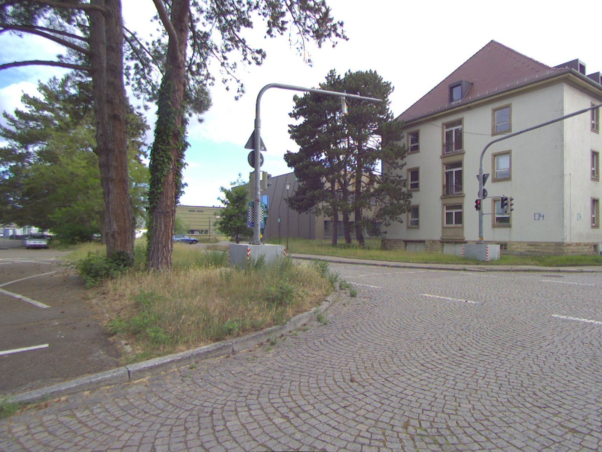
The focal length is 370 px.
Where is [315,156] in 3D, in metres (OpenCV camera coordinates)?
(1.60, -7.28, 40.40)

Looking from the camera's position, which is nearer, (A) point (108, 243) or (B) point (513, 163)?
(A) point (108, 243)

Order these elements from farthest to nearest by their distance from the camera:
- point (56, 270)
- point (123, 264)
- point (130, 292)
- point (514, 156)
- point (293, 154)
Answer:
point (293, 154)
point (514, 156)
point (56, 270)
point (123, 264)
point (130, 292)

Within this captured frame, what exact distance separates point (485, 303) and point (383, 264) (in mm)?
9994

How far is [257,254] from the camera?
10614mm

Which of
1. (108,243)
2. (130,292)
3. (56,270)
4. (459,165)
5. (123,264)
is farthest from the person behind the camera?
(459,165)

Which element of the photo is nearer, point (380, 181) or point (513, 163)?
point (513, 163)

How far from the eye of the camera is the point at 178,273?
9.79m

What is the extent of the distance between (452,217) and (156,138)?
93.3 ft

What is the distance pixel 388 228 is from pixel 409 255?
56.2ft

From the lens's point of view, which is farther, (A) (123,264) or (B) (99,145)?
(B) (99,145)

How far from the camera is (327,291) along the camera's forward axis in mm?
8803

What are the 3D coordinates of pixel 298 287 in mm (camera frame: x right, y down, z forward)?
(-53, 1371, 8517)

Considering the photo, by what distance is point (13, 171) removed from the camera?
119 ft

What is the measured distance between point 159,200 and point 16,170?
3588cm

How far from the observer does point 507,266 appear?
1797cm

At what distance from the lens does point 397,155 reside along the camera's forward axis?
123ft

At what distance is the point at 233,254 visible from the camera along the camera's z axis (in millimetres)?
12249

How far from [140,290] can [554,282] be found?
11.7m

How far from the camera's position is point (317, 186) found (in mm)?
36574

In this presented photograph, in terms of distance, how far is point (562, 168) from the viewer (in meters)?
25.9

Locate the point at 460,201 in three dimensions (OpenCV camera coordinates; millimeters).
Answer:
(13531, -1997, 31663)

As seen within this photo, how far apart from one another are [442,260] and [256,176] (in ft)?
41.2
